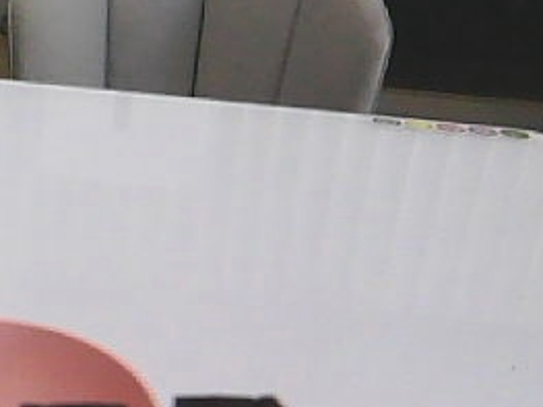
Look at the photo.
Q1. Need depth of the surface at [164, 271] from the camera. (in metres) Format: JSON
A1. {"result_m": 0.586}

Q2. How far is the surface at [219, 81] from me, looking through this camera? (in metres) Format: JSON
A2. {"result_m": 1.340}

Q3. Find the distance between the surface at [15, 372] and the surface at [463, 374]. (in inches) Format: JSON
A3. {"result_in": 9.4}

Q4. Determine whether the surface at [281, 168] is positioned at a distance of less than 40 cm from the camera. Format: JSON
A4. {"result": false}

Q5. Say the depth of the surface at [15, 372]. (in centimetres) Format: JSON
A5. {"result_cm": 39.7}

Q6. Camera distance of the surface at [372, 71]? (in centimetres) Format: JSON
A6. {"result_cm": 122.7}

